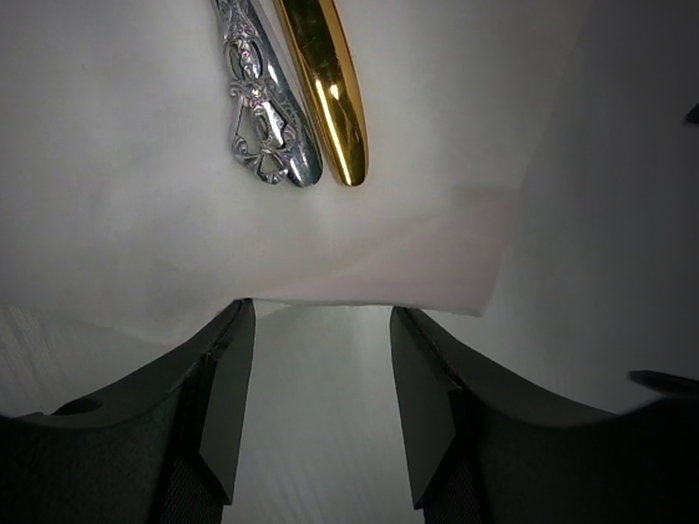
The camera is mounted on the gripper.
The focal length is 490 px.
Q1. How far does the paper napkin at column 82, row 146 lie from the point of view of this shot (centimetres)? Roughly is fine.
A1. roughly 13 centimeters

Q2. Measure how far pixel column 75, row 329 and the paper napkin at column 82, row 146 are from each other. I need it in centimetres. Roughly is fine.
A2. roughly 5 centimeters

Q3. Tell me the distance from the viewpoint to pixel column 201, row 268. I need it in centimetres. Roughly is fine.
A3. roughly 15 centimeters

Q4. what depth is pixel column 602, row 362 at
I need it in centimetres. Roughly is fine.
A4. roughly 23 centimeters

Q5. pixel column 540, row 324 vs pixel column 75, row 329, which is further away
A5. pixel column 540, row 324

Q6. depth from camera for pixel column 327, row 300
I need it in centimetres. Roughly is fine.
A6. roughly 17 centimeters

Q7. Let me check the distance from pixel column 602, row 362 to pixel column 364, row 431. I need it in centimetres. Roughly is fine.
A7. roughly 12 centimeters

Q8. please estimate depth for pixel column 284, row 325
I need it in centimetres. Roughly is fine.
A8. roughly 17 centimeters

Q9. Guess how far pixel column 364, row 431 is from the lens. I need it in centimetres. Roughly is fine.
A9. roughly 19 centimeters

